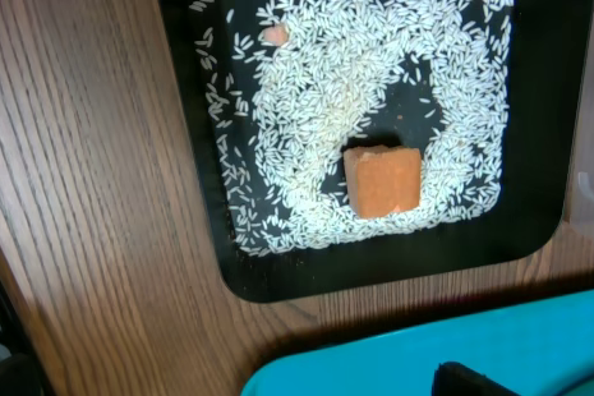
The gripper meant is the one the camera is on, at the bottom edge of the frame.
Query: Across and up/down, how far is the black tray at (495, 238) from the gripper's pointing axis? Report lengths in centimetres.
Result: 16.5 cm right and 4.7 cm down.
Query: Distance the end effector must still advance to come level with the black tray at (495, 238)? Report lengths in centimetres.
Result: 16.4 cm.
